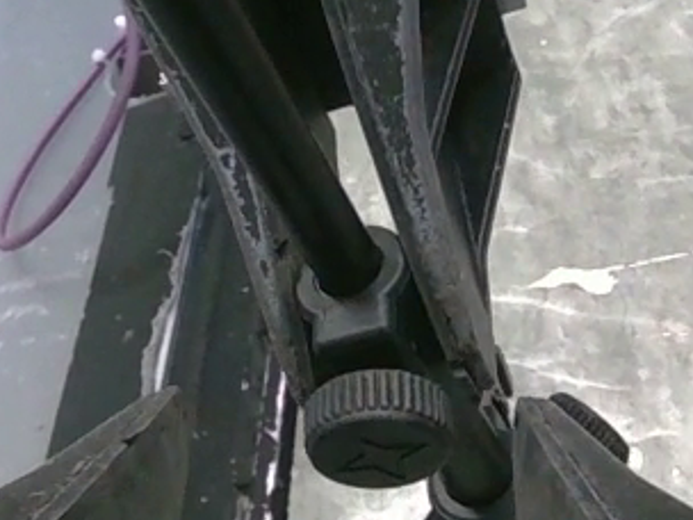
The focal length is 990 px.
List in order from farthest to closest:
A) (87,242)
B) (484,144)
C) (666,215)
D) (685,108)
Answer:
(87,242), (685,108), (666,215), (484,144)

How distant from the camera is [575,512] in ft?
0.324

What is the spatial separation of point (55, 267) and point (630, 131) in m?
0.304

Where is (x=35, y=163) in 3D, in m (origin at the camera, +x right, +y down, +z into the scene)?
(-0.187, -0.058, 0.606)

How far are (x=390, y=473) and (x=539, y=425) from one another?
30mm

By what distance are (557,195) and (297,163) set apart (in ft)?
1.019

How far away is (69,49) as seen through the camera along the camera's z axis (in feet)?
2.221

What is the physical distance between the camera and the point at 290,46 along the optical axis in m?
0.181

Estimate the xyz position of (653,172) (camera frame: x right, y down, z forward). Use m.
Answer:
(0.130, -0.037, 0.415)

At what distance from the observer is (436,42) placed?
0.530 ft

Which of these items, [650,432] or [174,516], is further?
[650,432]

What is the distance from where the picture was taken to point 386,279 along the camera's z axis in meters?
0.149

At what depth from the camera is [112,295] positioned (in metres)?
0.499

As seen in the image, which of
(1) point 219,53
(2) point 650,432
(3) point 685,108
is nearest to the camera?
(1) point 219,53

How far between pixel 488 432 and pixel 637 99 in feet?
1.047

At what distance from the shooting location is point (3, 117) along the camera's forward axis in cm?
65.5

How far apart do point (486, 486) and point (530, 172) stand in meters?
0.284

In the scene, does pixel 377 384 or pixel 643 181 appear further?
pixel 643 181

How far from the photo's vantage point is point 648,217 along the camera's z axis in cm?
40.1

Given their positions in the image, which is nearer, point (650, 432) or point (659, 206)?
point (650, 432)

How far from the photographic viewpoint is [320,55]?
183mm

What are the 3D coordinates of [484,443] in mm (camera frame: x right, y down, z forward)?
(23, 31, 163)
